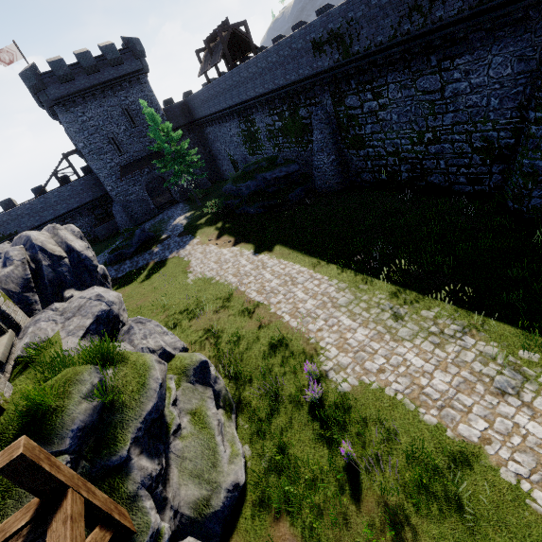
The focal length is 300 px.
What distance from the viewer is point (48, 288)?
1209cm

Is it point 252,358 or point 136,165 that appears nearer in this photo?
point 252,358

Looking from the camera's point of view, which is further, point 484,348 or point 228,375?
point 228,375

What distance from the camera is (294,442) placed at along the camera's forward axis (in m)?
8.18

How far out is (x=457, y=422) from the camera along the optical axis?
285 inches

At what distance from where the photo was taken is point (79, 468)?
5.84 m

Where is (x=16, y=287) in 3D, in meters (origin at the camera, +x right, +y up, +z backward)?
(-9.26, -0.56, -11.06)

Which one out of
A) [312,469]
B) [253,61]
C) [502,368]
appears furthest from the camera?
[253,61]

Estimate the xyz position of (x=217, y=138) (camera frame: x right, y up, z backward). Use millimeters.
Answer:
(-6724, 16535, -37017)

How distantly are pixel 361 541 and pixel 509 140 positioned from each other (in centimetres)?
1569

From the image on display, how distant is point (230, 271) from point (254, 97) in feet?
55.2

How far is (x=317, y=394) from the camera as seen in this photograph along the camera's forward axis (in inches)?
348

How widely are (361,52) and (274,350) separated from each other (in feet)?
51.9

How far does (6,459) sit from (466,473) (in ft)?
26.5

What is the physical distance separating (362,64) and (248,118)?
49.6 feet

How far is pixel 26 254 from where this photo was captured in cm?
1226

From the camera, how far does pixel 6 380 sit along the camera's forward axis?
7.47 metres

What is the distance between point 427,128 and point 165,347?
16380mm

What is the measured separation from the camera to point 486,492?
19.9 ft

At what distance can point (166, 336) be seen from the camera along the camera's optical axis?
1207 cm

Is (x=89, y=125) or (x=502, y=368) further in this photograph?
(x=89, y=125)

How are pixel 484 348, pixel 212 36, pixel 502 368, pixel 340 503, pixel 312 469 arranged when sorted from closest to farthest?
1. pixel 340 503
2. pixel 312 469
3. pixel 502 368
4. pixel 484 348
5. pixel 212 36

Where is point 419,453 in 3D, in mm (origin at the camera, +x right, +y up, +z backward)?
(3340, -4092, -6982)
